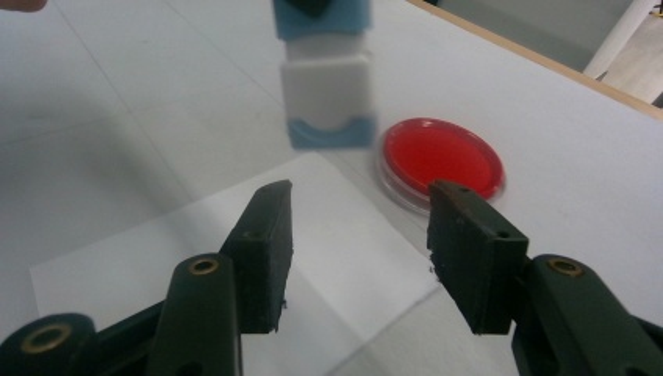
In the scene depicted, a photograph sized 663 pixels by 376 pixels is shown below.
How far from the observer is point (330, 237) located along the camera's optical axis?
0.17 meters

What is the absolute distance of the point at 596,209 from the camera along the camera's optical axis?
0.21 metres

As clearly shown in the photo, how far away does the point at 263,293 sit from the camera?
0.239ft

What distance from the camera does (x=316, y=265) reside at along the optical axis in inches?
6.28

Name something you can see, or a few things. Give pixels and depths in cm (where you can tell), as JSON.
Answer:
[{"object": "red dish", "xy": [440, 160], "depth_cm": 20.8}, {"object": "box", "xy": [327, 86], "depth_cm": 8.9}, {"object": "clear plastic sheet", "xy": [321, 259]}]

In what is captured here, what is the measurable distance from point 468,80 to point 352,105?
268 millimetres

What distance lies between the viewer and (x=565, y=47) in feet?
4.57

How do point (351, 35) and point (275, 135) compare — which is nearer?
point (351, 35)

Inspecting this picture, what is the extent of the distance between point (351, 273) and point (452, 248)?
8.0 centimetres

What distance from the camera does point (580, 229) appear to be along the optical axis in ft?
0.66

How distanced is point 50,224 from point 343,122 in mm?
152

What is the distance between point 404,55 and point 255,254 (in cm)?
31.2

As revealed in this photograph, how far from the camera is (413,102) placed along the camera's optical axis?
0.28 m

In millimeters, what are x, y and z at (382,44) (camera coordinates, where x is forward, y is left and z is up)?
(347, -53, 146)

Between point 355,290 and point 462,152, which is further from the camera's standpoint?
point 462,152

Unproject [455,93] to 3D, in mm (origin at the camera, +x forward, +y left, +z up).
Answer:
(296, -109, 82)

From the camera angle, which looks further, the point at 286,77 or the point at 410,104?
the point at 410,104

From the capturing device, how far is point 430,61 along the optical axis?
0.33 metres
